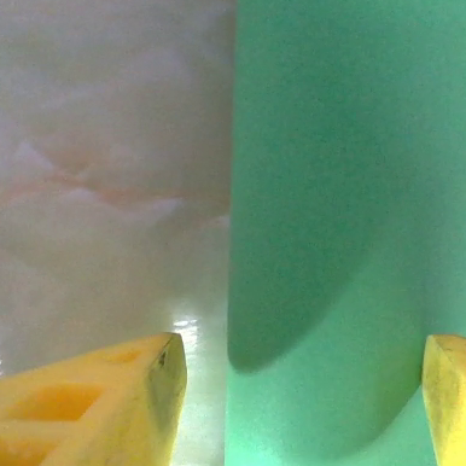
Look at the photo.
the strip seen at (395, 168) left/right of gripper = Right
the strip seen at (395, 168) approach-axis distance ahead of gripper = 29 millimetres
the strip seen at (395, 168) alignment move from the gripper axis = Right 21 millimetres, then up 21 millimetres
